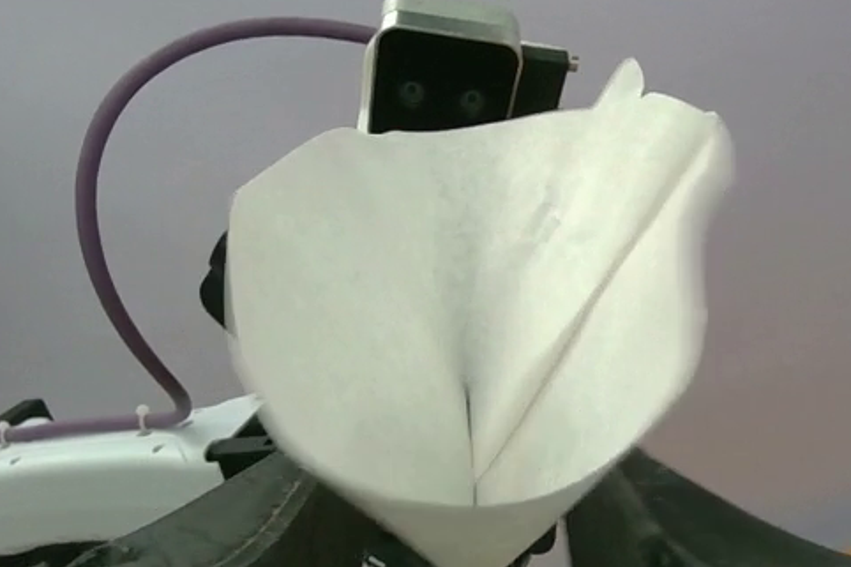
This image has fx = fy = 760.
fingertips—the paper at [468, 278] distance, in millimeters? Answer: 48 millimeters
